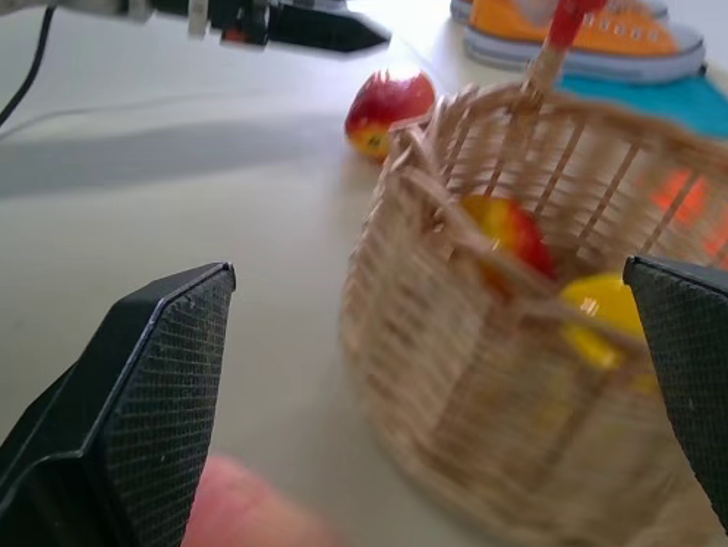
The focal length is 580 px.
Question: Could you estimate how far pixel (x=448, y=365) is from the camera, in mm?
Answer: About 190 millimetres.

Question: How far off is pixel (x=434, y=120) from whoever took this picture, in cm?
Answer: The camera is 24.1 centimetres from pixel (x=434, y=120).

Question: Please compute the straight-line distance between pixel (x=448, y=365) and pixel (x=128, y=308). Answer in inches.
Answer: About 5.2 inches apart.

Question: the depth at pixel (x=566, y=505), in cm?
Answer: Depth: 18.9 centimetres.

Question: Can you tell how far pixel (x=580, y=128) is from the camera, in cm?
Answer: Roughly 29.1 centimetres from the viewpoint.

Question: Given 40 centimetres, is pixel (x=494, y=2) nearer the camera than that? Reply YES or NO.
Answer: NO

